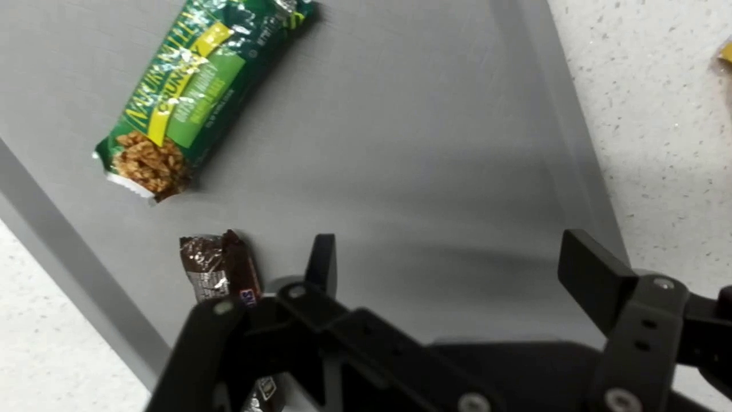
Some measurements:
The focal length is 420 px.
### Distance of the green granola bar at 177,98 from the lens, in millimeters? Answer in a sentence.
The distance between the lens and the green granola bar at 177,98 is 196 mm.

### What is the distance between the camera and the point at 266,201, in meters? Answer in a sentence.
The camera sees the point at 266,201 at a depth of 0.242 m.

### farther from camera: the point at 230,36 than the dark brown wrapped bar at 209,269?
No

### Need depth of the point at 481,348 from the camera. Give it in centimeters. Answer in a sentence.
From the lens, the point at 481,348 is about 9.1 cm away.

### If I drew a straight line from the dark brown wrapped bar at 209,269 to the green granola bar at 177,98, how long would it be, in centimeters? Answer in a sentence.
The distance of the dark brown wrapped bar at 209,269 from the green granola bar at 177,98 is about 9.2 cm.

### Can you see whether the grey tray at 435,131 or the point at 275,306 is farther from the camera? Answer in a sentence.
Of the grey tray at 435,131 and the point at 275,306, the one with the larger depth is the grey tray at 435,131.

